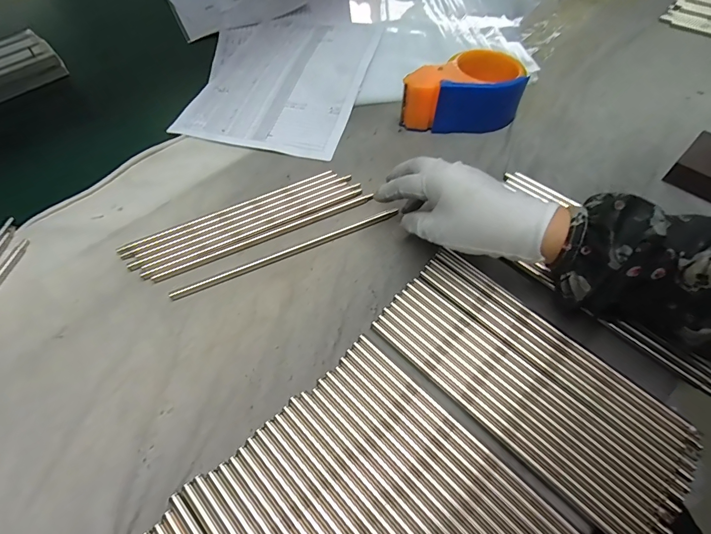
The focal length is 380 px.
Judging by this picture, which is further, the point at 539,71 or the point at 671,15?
the point at 671,15

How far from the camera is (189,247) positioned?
37.0 centimetres

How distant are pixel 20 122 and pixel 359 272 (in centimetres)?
59.8

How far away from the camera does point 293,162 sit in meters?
0.433

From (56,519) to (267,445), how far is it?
14.2cm

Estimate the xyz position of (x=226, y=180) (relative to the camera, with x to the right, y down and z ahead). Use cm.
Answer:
(-14.2, -9.5, 41.7)

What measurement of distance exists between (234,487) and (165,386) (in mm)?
96

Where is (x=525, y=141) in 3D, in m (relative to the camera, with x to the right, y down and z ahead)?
(0.194, -0.144, 0.433)

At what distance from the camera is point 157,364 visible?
0.999 ft

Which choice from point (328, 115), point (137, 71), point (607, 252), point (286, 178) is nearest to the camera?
point (607, 252)

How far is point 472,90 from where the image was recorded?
1.345ft

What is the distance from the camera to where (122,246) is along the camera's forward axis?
0.372 metres

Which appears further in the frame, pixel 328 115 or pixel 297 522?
pixel 328 115

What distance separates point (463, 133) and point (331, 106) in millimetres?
168

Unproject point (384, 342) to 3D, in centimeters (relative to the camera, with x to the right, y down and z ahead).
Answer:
(2.4, 6.1, 30.7)

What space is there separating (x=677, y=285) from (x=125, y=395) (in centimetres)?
38.9

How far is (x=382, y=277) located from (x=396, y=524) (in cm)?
18.4

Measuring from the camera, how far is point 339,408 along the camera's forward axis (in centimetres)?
27.8

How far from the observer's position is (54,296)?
34.3cm

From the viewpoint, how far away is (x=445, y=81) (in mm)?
405

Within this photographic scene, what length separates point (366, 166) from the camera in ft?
1.393

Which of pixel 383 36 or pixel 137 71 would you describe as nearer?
pixel 383 36

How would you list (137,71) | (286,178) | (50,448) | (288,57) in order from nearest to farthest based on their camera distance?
(50,448), (286,178), (288,57), (137,71)
